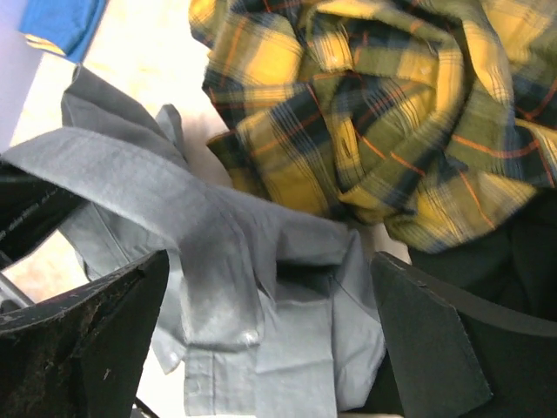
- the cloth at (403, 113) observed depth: 266 millimetres
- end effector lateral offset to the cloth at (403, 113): right by 102 millimetres
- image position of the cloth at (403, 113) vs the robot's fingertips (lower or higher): higher
